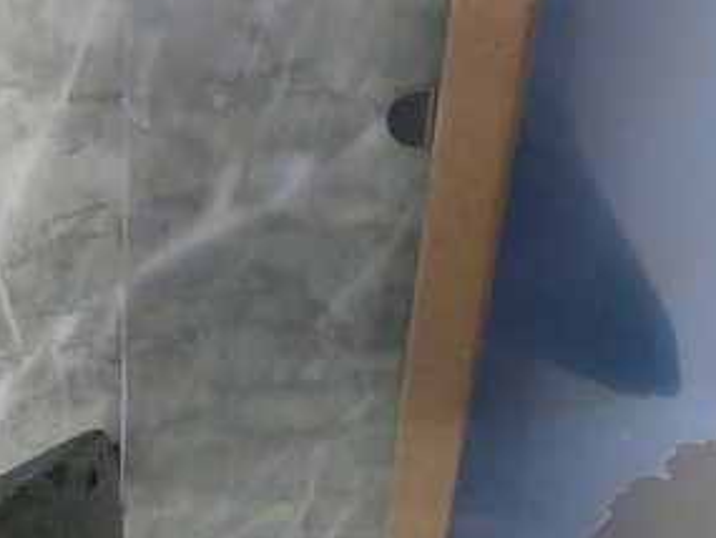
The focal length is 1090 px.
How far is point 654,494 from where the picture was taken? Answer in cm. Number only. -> 16.4
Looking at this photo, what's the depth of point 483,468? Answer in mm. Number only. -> 158
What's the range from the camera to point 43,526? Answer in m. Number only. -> 0.121
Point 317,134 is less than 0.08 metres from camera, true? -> no
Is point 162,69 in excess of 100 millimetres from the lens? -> yes
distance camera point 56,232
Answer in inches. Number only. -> 5.5
